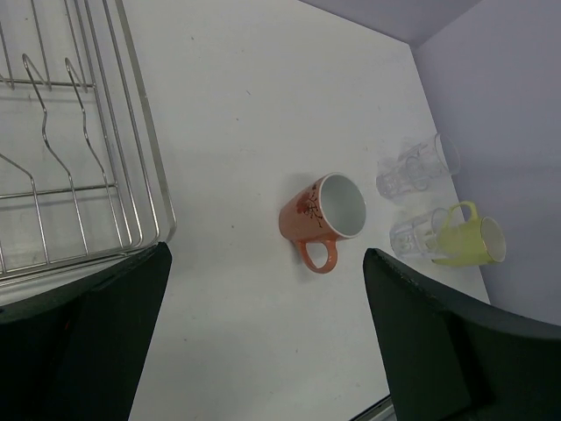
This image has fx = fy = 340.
Which side of centre would the dish rack located at 86,202 appear on in a copy of this photo wrongly mirrored left-to-right twice, right or left?
left

Which half of the photo could be discarded by mistake without losing the part of the dish rack located at 86,202, left or right?
right

In the camera image, which side of the terracotta-orange mug, left or right, is the one nearer the gripper?
left

